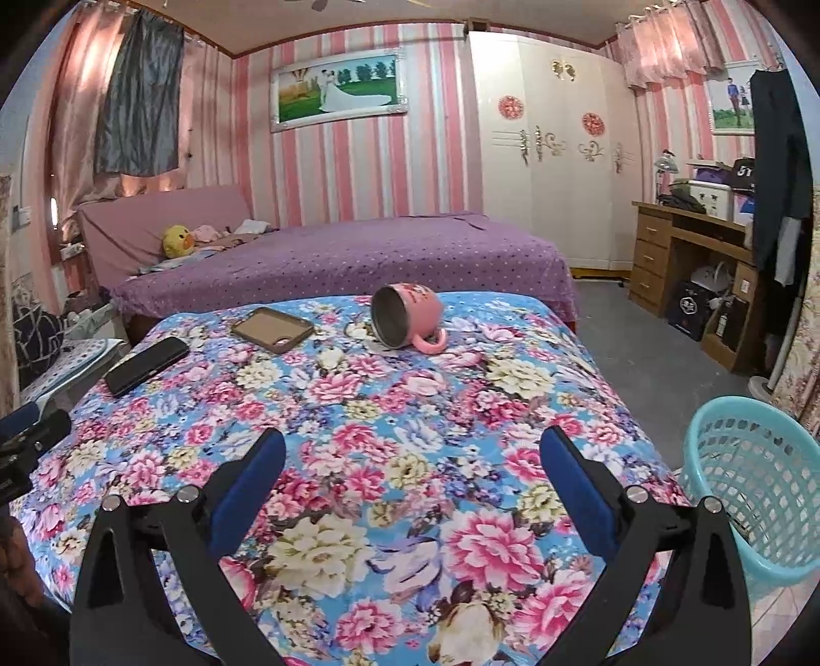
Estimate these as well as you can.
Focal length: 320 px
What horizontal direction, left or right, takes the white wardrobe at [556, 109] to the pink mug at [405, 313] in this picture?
Left.

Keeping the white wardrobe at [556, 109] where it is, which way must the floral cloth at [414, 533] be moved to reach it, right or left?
Right.

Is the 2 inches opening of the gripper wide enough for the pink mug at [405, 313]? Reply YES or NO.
NO.

